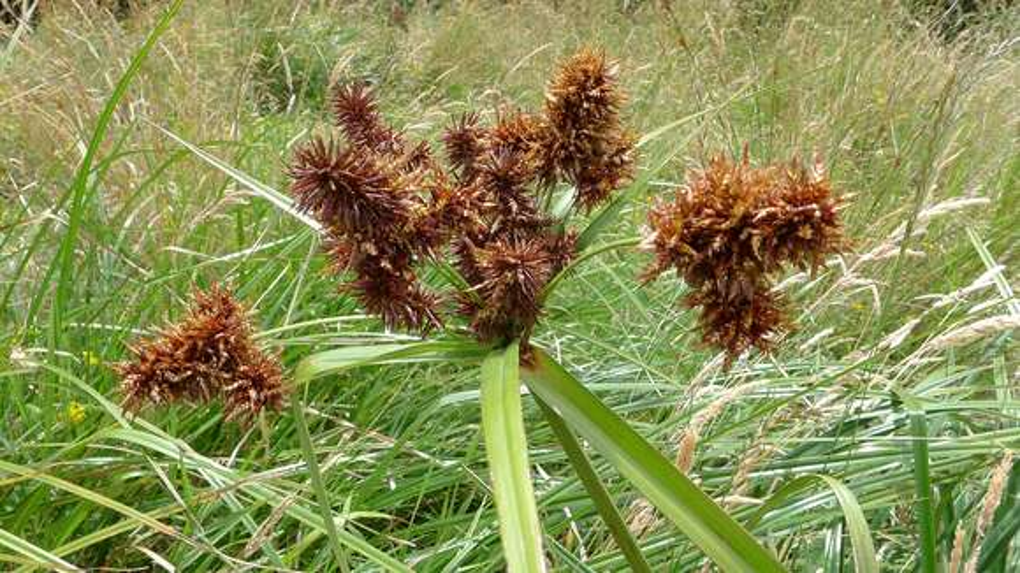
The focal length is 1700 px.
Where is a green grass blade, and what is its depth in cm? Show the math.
Location: (384, 355)
Edges: (298, 366), (480, 347)
Size in the image = √((480 - 298)² + (366 - 347)²) = 183 px
Actual size ≈ 5.6 cm
Depth = focal length × actual size / size in the image = 1700 × 5.6 / 183 = 52.0 cm
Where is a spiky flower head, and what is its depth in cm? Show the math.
Location: (743, 243)
Edges: (693, 306), (816, 166)
Size in the image = √((816 - 693)² + (306 - 166)²) = 186 px
Actual size ≈ 5.4 cm
Depth = focal length × actual size / size in the image = 1700 × 5.4 / 186 = 49.4 cm
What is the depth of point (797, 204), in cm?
48.7
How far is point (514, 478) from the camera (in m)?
0.462
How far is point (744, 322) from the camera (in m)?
0.516
